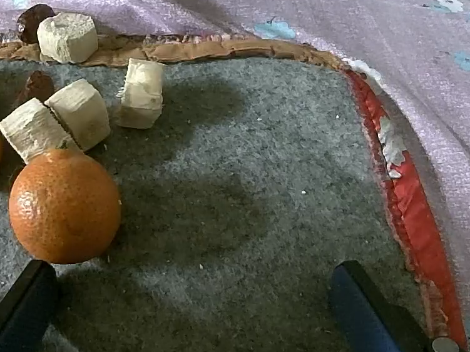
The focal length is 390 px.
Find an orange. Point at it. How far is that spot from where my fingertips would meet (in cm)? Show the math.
Where the fingertips would meet: pixel (191, 272), depth ≈ 12.9 cm
Orange: pixel (64, 207), depth ≈ 9.8 cm
Ahead = object depth - fingertip depth = 9.8 - 12.9 = -3.1 cm
Right of the fingertips ≈ -3.4 cm
Down from the fingertips ≈ -2.5 cm
Straight-line distance = sqrt(ahead^2 + right^2 + down^2) = sqrt((-3.1)^2 + (-3.4)^2 + (-2.5)^2) = 5.2 cm
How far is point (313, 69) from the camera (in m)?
0.16
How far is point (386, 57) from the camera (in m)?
0.19
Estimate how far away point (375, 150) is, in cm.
13.7
